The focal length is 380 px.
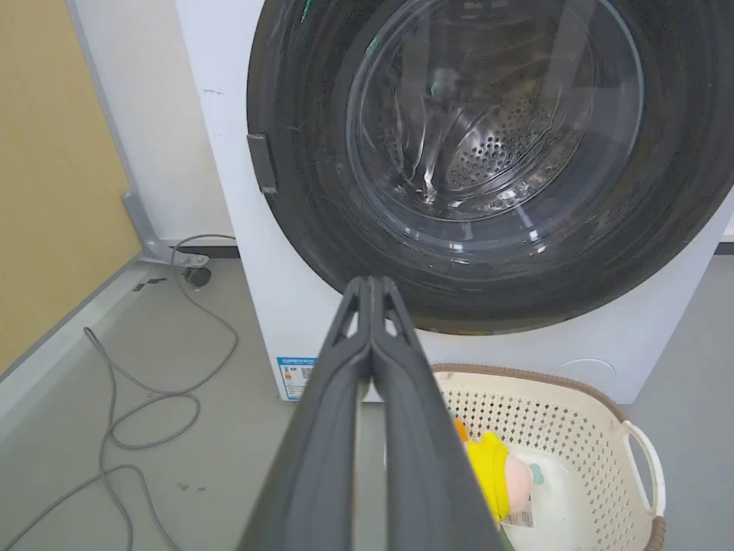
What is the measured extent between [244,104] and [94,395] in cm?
71.3

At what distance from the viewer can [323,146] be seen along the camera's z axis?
40.0 cm

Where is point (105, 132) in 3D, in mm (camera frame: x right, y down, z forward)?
(-650, -357, 920)

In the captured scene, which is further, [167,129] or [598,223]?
[167,129]

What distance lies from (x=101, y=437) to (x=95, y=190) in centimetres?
57.9

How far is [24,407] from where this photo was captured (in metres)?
0.754

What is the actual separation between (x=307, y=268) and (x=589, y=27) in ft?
1.341

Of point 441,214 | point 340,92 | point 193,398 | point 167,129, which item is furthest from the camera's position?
point 167,129

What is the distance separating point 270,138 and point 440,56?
0.198m

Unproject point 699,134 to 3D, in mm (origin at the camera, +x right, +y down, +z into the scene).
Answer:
(318, -135, 330)

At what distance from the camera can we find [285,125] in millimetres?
373

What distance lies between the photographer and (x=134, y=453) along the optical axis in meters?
0.656

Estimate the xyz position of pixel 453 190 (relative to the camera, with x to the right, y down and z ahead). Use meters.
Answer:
(0.111, -0.109, 0.474)

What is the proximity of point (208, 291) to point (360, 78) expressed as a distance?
0.821 meters

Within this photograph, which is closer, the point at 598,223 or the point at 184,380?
the point at 598,223

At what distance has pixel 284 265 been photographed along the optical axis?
50.1 cm

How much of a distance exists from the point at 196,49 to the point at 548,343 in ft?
1.879

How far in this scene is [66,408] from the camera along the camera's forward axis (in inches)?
29.41

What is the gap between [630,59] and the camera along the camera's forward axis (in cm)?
34.1

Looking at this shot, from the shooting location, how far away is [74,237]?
0.866 m

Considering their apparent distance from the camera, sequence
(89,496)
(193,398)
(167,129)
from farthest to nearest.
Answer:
(167,129), (193,398), (89,496)

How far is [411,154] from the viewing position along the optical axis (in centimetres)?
45.3

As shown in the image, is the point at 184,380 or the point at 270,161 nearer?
the point at 270,161
